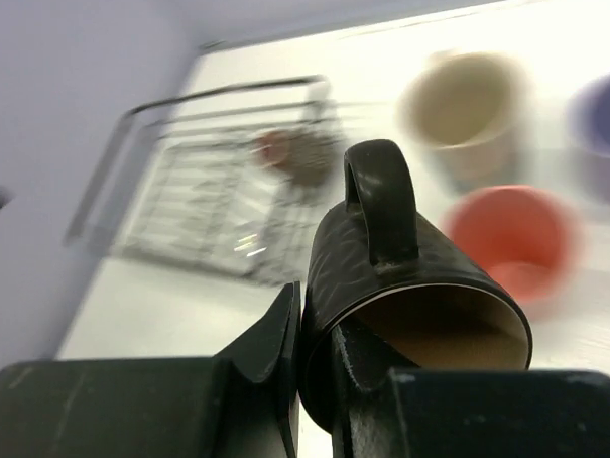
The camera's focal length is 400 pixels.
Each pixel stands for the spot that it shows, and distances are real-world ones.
- Please give distance of pixel (498,119) from pixel (212,86).
- approximately 60.5 centimetres
- What is the true 3D distance from pixel (489,16) to pixel (532,150)?
- approximately 21.2 centimetres
- I'd like to know which is nearer the camera: pixel (498,119) or pixel (230,197).
- pixel (498,119)
- whats closer to the camera pixel (366,5) or pixel (212,86)
- pixel (366,5)
